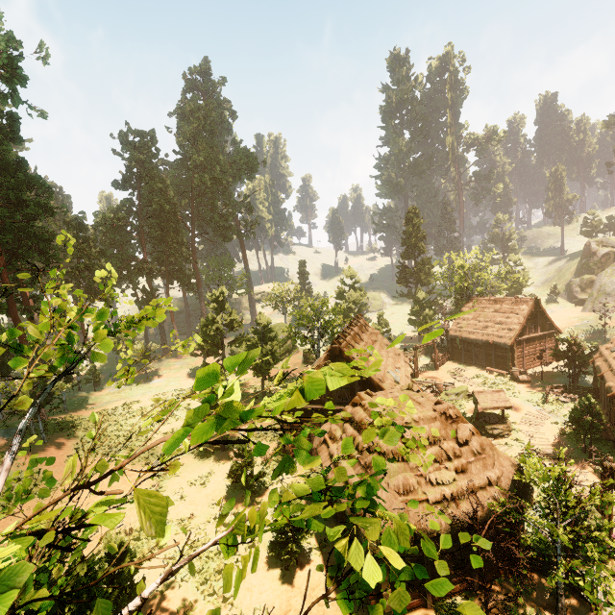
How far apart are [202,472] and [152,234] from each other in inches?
1685

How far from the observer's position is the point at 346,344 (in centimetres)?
1981

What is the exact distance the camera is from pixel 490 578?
38.9 ft

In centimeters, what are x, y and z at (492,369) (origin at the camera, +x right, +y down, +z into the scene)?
(2017, 676, 3353)

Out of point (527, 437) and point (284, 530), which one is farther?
point (527, 437)

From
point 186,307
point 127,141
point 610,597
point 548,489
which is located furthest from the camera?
point 186,307

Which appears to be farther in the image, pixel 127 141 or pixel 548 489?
pixel 127 141

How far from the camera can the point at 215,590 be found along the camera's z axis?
1264 centimetres

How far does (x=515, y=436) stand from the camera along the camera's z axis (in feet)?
70.0

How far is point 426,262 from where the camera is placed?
54719mm

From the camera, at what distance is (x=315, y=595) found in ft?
39.5

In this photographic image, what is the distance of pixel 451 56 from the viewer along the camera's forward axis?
253ft

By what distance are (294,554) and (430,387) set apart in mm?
22183

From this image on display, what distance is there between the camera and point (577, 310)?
53281 mm

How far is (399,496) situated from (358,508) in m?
7.22

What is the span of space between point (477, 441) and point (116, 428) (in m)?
28.9

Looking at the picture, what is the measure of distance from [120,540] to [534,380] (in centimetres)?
3575

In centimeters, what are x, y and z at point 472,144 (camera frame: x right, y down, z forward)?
(4271, -4221, 7969)

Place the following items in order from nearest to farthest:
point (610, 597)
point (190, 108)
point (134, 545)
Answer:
1. point (610, 597)
2. point (134, 545)
3. point (190, 108)

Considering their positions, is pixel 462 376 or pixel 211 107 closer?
pixel 462 376

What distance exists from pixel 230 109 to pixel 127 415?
63.0 metres

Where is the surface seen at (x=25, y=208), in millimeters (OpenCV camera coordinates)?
(-26957, -9506, 29391)

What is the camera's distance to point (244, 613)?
11.7 meters
